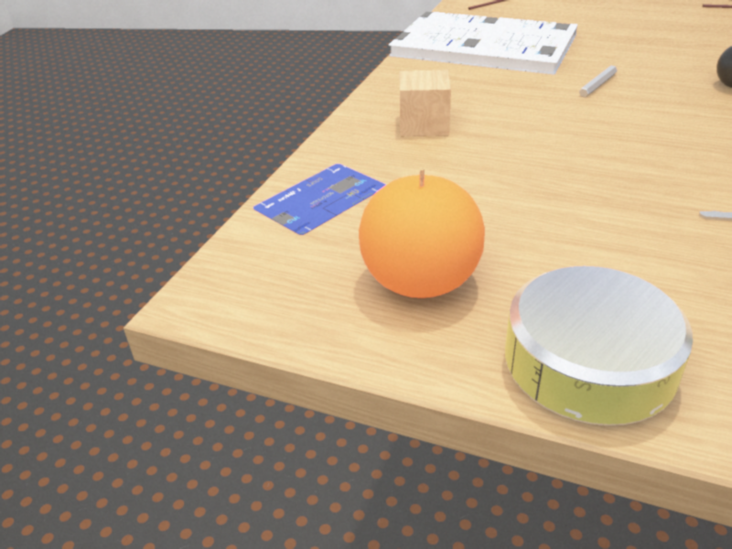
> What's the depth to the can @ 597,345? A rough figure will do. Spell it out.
Three hundred seven millimetres
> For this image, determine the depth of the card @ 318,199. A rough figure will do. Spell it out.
Four hundred eighty-five millimetres
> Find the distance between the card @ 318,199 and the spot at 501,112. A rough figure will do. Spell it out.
Two hundred five millimetres
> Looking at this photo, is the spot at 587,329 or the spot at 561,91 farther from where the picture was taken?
The spot at 561,91
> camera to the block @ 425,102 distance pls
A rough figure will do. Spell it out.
Five hundred forty millimetres
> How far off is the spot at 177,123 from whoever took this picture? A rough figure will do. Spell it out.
Two thousand eight hundred thirty-one millimetres
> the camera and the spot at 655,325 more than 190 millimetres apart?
Yes
